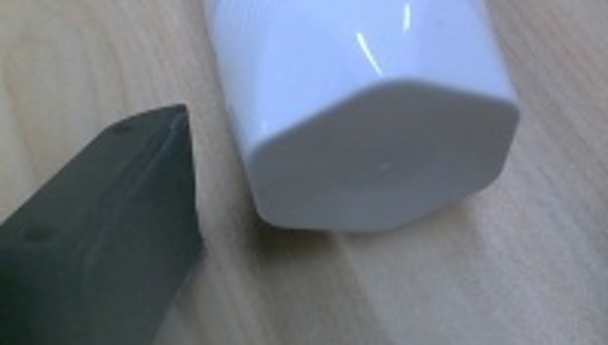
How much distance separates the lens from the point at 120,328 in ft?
0.235

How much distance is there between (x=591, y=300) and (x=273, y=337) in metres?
0.048

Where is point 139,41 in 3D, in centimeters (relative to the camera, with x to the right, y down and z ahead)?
(-3.0, -2.5, 12.5)

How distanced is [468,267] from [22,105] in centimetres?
8.2

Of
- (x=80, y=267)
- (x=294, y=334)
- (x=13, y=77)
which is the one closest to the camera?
(x=80, y=267)

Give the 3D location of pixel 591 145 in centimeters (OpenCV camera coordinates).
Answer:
(4.9, -0.5, 10.8)

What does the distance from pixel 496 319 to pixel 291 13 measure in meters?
0.055

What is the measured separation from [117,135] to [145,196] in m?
0.012

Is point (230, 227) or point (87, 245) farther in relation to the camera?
point (230, 227)

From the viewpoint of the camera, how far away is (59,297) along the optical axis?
0.063 m

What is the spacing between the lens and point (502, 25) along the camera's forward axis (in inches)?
4.69

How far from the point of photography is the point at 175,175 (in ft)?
0.283

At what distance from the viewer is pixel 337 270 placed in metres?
0.105

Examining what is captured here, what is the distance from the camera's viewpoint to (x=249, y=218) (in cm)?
11.0

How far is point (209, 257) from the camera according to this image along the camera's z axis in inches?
4.23

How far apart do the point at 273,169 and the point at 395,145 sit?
0.049 ft

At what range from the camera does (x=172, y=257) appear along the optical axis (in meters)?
0.086

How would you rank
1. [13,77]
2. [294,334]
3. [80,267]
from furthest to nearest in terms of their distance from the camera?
1. [13,77]
2. [294,334]
3. [80,267]

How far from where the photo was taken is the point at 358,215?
92 mm

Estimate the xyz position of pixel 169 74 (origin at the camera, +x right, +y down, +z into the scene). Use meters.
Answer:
(-0.024, -0.018, 0.122)

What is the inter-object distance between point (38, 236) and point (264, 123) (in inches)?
0.99

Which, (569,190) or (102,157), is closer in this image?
(102,157)

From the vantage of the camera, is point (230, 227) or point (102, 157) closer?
point (102, 157)
